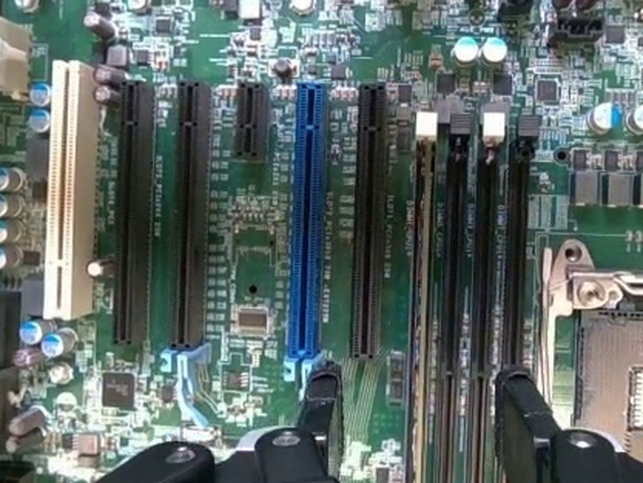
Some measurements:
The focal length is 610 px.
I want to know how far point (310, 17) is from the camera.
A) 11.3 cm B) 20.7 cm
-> B)
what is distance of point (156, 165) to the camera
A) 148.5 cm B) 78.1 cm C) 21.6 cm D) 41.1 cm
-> C)
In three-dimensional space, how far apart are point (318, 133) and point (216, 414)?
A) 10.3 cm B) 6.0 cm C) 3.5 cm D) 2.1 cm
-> A)
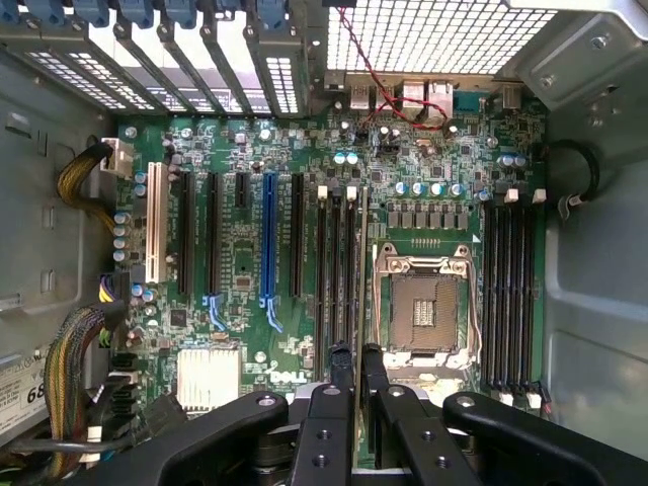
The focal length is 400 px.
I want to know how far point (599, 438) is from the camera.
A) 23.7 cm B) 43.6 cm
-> A)
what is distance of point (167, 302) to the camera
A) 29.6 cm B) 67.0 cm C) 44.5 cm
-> A)
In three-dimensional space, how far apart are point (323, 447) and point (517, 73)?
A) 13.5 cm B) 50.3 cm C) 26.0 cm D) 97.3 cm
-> C)
